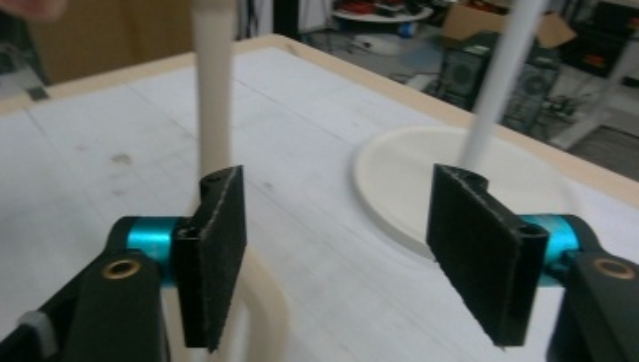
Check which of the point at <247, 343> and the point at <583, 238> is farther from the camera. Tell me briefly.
the point at <247, 343>
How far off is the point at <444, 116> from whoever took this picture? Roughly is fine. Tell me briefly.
Roughly 0.51 meters from the viewpoint.
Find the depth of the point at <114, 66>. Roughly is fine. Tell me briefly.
Roughly 1.61 meters.
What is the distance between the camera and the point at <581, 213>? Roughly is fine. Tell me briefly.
Maybe 0.35 meters.
